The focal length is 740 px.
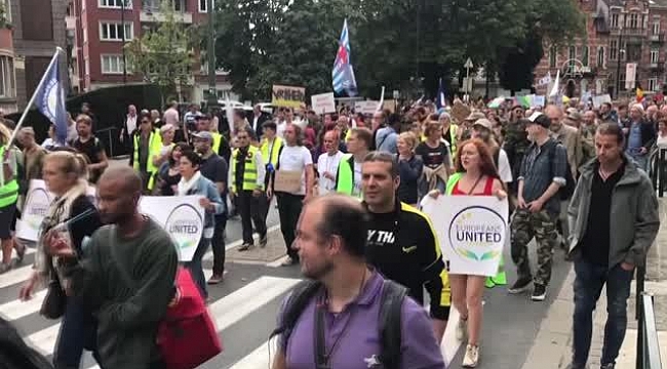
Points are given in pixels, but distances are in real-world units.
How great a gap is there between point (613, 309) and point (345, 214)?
3463mm

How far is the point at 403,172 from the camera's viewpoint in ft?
26.3

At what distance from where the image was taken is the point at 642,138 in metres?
13.6

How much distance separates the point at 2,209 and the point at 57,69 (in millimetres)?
3360

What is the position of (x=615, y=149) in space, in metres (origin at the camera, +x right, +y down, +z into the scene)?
(1.94, -0.24, 5.10)

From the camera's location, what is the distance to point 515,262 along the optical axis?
7.87 meters

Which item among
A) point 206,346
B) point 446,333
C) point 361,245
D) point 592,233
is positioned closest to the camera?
point 361,245

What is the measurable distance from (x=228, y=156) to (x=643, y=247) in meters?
8.75

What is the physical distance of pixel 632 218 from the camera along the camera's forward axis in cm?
504

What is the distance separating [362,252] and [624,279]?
3.25 meters

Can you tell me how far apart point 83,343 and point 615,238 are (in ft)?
11.4

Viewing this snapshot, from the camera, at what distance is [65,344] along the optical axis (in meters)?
4.17

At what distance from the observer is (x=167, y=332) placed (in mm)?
3455

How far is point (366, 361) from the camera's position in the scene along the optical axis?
2363 mm

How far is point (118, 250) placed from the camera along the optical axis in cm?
349

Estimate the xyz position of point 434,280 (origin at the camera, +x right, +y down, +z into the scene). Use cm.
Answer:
(56, 54, 414)

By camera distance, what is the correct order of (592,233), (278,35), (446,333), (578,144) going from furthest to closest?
(278,35) → (578,144) → (446,333) → (592,233)

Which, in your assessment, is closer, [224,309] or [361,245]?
[361,245]

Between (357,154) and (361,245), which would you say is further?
(357,154)

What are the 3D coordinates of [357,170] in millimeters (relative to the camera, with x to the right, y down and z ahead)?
(241, -138, 7406)

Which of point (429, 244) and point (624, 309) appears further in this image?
point (624, 309)

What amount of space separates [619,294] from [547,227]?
2.48 m

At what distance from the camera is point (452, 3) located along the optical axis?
4847 cm
